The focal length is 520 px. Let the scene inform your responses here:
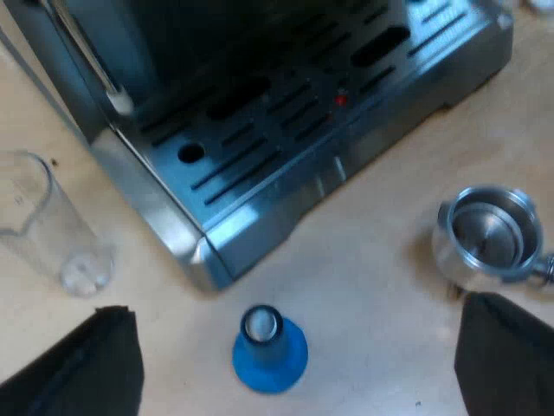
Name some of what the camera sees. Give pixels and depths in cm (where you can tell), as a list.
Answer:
- coffee machine [303, 112]: 38.0 cm
- holder [489, 234]: 34.3 cm
- blue tamper [268, 351]: 30.1 cm
- table [372, 286]: 37.8 cm
- glass [52, 225]

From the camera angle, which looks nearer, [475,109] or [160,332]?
[160,332]

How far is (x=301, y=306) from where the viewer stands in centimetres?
37.5

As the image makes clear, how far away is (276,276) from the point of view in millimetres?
385

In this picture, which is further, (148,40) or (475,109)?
(475,109)

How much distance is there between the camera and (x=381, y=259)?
38.7 centimetres

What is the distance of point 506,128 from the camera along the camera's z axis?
433 millimetres

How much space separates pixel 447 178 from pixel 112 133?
0.841 feet

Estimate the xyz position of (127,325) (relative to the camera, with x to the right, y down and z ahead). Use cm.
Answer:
(-3.3, 2.2, 11.1)

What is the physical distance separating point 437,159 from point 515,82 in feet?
0.349

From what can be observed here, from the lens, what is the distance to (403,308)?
0.370 metres

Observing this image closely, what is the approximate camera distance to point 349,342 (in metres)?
0.361

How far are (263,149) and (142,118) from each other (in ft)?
0.308

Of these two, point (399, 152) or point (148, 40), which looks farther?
point (399, 152)

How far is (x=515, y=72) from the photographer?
0.458 meters

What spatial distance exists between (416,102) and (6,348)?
34.5 centimetres

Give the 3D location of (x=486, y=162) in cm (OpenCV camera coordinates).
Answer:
(16.0, -4.7, 41.9)

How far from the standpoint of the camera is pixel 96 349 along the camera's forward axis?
0.314ft
